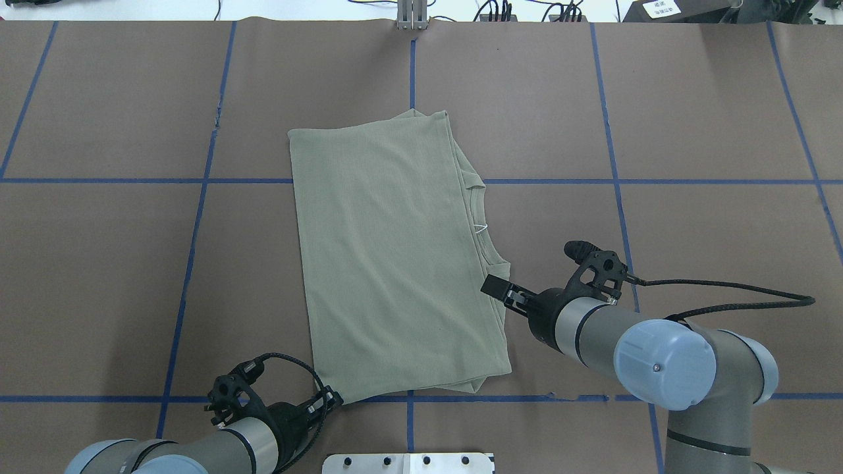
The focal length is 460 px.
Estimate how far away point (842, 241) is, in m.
0.861
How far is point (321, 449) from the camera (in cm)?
73.1
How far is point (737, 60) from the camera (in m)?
1.016
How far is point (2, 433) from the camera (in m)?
0.731
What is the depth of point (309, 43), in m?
1.020
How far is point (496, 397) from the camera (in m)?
0.759
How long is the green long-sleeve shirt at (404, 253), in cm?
52.8
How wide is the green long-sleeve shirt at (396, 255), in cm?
34.1
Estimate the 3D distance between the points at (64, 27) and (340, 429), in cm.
106.0
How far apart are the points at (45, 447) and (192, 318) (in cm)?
27.9
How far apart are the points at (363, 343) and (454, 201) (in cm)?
31.1
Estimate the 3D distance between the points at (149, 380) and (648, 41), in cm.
119.9
